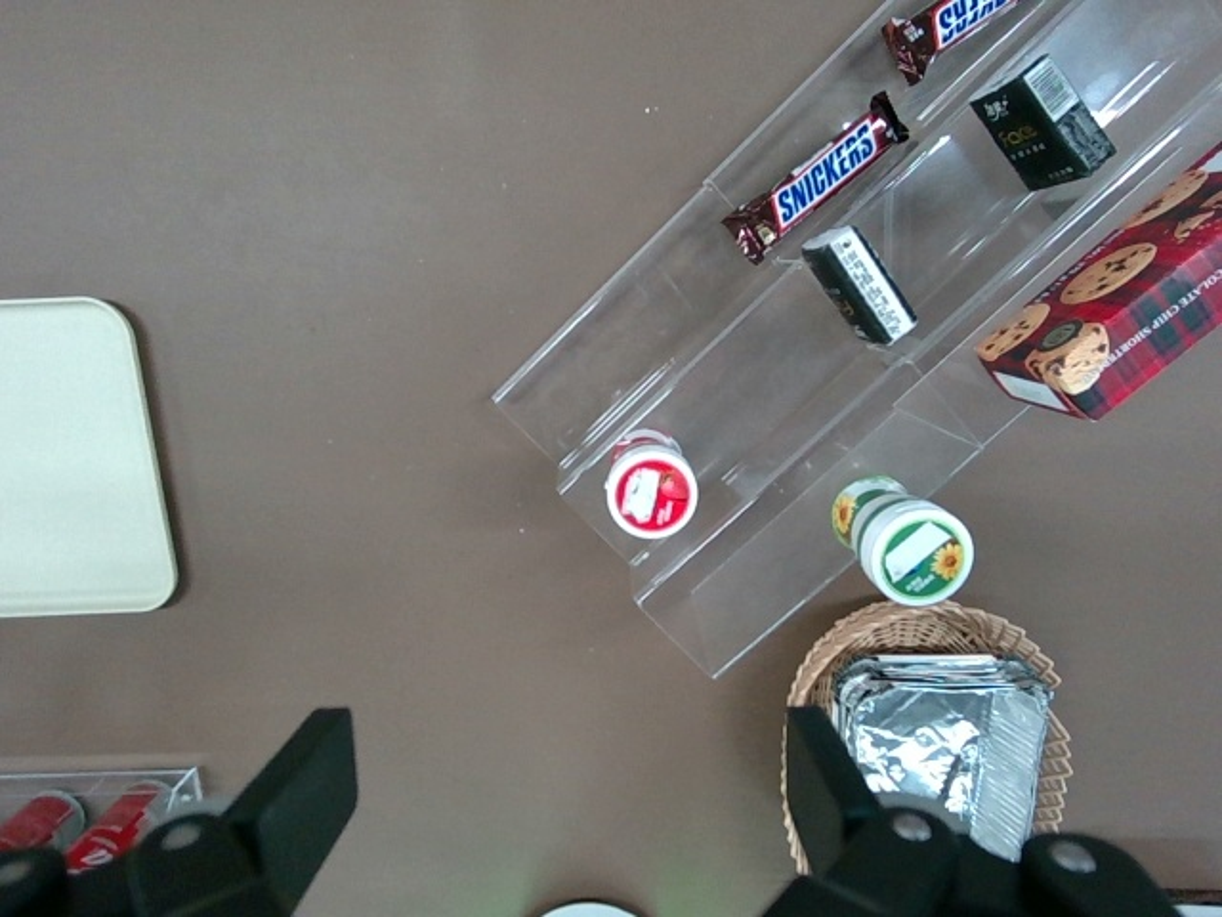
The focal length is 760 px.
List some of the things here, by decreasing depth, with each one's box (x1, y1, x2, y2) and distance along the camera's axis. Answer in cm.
1. wicker basket: [781, 602, 1071, 875], 62.9 cm
2. clear plastic tray: [495, 0, 1222, 676], 60.2 cm
3. silver foil package: [832, 655, 1052, 862], 59.1 cm
4. chocolate bar: [722, 94, 909, 264], 48.6 cm
5. white red cup: [605, 430, 699, 539], 41.3 cm
6. chocolate bar: [802, 227, 916, 344], 40.7 cm

